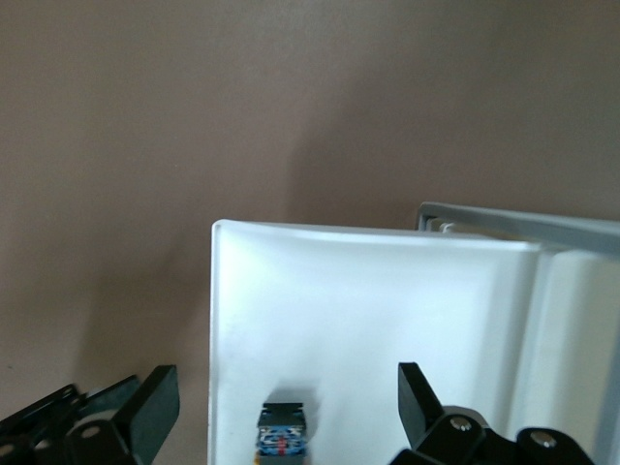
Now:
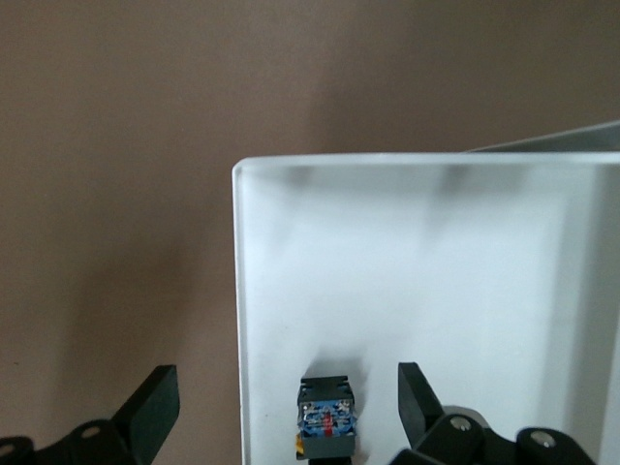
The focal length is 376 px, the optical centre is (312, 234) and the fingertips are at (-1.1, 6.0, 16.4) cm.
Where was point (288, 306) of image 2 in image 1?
[255, 341]
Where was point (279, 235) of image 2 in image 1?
[250, 282]
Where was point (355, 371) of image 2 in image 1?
[309, 399]
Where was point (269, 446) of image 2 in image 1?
[232, 460]
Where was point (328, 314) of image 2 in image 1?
[289, 350]
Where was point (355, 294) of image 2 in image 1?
[313, 334]
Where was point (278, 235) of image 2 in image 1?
[249, 282]
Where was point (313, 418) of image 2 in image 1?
[269, 440]
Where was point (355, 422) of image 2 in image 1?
[304, 445]
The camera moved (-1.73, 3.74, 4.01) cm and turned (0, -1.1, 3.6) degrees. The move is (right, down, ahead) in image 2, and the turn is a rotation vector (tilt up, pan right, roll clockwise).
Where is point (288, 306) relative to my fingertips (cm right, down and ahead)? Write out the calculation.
Match in image 1: (255, 341)
Lens distortion: small
With the camera's turn undone = (255, 341) rotated by (0, 1.1, -3.6) degrees = (269, 344)
Parallax in y = 344 - 306 = 38 px
Pixels from centre = 344 - 234 = 110 px
Depth = (focal length · move down - pixels from centre · move ahead) / parallax = (376 · 3.74 - 110 · 4.01) / 38 = (1406.24 - 441.1) / 38 = 965.14 / 38 = 25.4 cm
Right of the camera = (x - centre x) · depth / focal length = (288 - 312) · 25.4 / 376 = -1.6 cm
Down from the camera = (y - centre y) · depth / focal length = (306 - 234) · 25.4 / 376 = 4.9 cm
From the fingertips = (right, down, depth) - fingertips = (-1.6, 4.9, 25.4) - (-1.1, 6.0, 16.4) = (-0.5, -1.1, 9.0) cm
Would the fingertips close on that exact spot? no
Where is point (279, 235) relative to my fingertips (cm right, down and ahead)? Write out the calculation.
Match in image 1: (250, 282)
Lens distortion: small
With the camera's turn undone = (250, 282) rotated by (0, 1.1, -3.6) degrees = (261, 285)
Parallax in y = 285 - 235 = 50 px
Pixels from centre = 285 - 234 = 51 px
Depth = (focal length · move down - pixels from centre · move ahead) / parallax = (376 · 3.74 - 51 · 4.01) / 50 = (1406.24 - 204.51) / 50 = 1201.73 / 50 = 24.0 cm
Right of the camera = (x - centre x) · depth / focal length = (279 - 312) · 24.0 / 376 = -2.1 cm
Down from the camera = (y - centre y) · depth / focal length = (235 - 234) · 24.0 / 376 = 0.1 cm
From the fingertips = (right, down, depth) - fingertips = (-2.1, 0.1, 24.0) - (-1.1, 6.0, 16.4) = (-1.0, -5.9, 7.6) cm
Would the fingertips close on that exact spot? no
